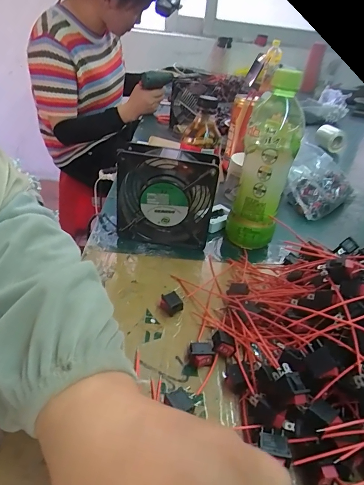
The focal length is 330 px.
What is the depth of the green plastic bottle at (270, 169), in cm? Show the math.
Opposite edges: (293, 70), (242, 248)
Physical span ~ 23.7 cm
Span in pixels = sqrt((293 - 242)**2 + (248 - 70)**2) = 185 px
Depth = focal length * physical span / span in pixels = 330 * 23.7 / 185 = 42.3 cm
